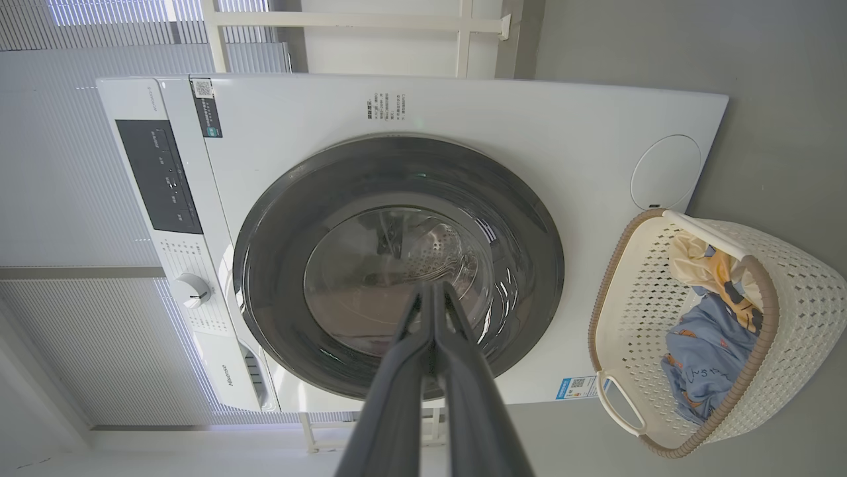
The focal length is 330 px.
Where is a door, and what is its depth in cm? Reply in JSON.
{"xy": [278, 265], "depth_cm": 44.0}
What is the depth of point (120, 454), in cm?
156.8
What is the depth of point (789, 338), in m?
0.270
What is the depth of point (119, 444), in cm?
161.2
